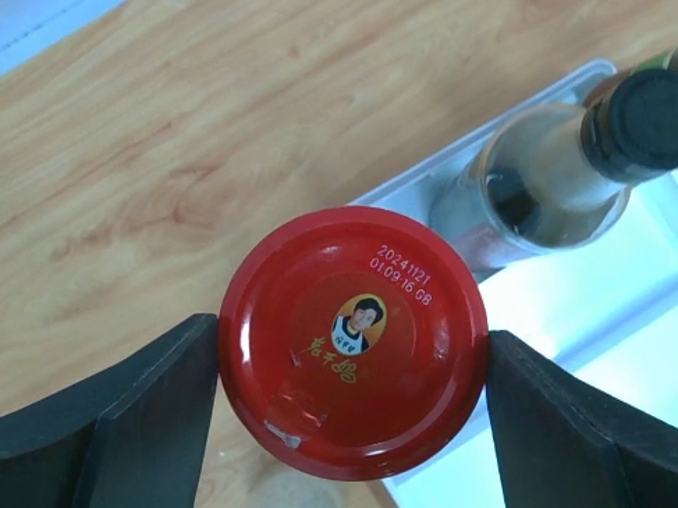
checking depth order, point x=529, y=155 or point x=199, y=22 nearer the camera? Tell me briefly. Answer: Looks like point x=529, y=155.
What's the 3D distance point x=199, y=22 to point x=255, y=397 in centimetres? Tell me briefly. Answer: Approximately 36.2cm.
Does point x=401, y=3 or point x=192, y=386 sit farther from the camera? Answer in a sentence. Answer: I'd go with point x=401, y=3.
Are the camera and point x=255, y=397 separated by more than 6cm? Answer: Yep.
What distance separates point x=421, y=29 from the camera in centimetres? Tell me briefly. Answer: 43.4cm, roughly.
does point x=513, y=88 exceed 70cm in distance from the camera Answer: Nope.
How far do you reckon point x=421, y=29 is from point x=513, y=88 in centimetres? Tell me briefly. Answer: About 7.9cm, straight-line.
